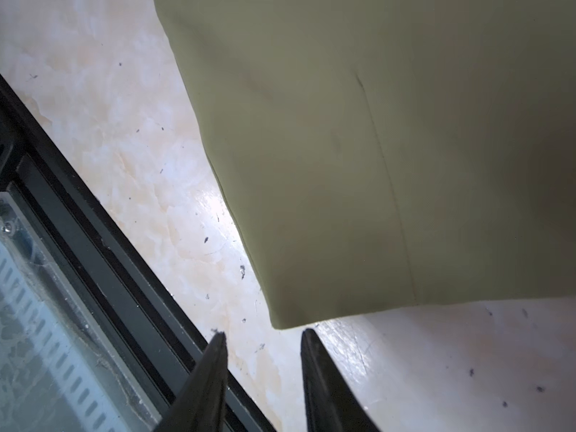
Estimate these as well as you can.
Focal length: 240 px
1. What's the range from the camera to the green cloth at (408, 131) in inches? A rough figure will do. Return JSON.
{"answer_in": 5}
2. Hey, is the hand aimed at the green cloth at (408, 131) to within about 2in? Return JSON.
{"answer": false}
